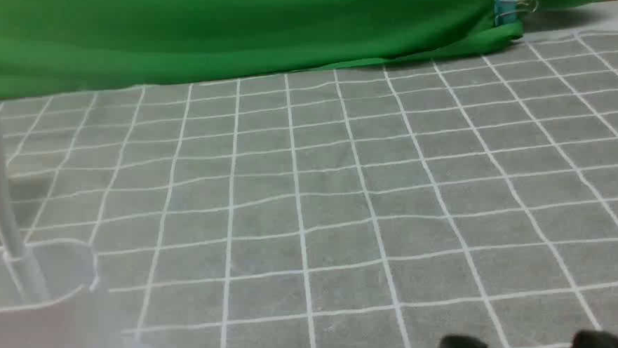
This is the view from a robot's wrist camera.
- depth gap pixel (14, 56) vs pixel (452, 346) (cm): 52
- depth gap pixel (57, 70) vs pixel (43, 230) (cm): 19
- depth gap pixel (45, 75) vs pixel (155, 319) (cm): 28
- depth to pixel (559, 168) (cm): 44
- distance pixel (43, 230) to pixel (45, 75) (cm): 25
